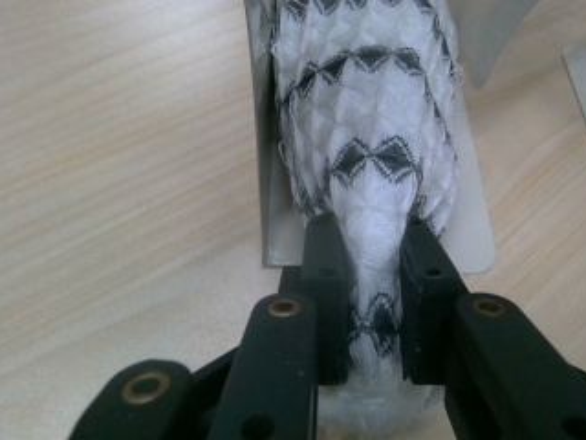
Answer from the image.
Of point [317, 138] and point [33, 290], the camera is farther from point [33, 290].
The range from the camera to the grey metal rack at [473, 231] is 5.7 in.
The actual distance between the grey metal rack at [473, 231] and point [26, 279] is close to 6.0 in.
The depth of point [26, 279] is 5.1 in.
